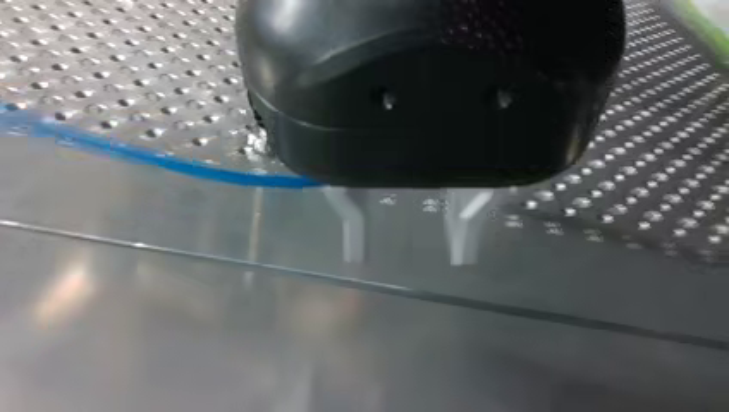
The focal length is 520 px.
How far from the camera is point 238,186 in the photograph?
22.3cm

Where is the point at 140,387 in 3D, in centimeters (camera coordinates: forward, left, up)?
(15.0, 6.6, -4.9)

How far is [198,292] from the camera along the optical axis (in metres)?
0.178

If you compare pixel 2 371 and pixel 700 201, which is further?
pixel 700 201

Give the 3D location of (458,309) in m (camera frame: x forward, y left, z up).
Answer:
(0.197, -0.034, -0.035)

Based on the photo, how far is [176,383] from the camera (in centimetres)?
15.3

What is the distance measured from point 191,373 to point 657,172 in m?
0.279

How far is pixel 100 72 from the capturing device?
0.266 meters

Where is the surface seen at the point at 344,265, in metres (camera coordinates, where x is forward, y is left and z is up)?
(0.202, 0.009, -0.018)

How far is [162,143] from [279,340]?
11.5 centimetres

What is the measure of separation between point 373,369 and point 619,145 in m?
0.238

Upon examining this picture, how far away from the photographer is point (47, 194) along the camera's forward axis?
0.645 ft

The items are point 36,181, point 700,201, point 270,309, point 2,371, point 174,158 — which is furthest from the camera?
point 700,201

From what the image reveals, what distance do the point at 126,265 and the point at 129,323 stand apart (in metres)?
0.025

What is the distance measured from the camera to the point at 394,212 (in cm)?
23.2

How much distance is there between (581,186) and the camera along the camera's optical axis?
27.9 centimetres

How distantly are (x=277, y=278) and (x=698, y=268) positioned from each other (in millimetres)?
197

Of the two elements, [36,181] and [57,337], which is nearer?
[57,337]

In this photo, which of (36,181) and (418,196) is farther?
(418,196)

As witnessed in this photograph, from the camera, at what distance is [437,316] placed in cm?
19.2

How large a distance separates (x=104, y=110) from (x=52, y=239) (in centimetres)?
8.4

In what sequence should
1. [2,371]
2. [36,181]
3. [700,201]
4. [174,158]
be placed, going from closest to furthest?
[2,371]
[36,181]
[174,158]
[700,201]

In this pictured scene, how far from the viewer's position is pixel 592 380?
186 millimetres
